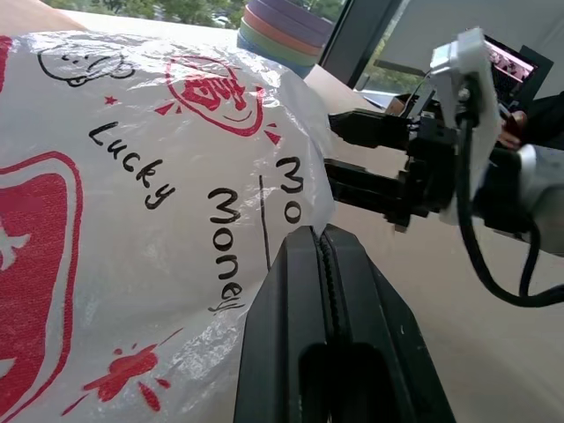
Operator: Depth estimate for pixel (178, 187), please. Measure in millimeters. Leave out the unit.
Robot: 127
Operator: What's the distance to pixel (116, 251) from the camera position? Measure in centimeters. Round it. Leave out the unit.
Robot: 12
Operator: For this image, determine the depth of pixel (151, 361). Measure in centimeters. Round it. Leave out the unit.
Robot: 10
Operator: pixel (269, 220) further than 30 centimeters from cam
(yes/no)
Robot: no
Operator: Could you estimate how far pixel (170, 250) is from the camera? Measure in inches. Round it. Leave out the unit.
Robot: 5
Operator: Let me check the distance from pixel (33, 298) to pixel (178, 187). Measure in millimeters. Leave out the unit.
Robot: 60
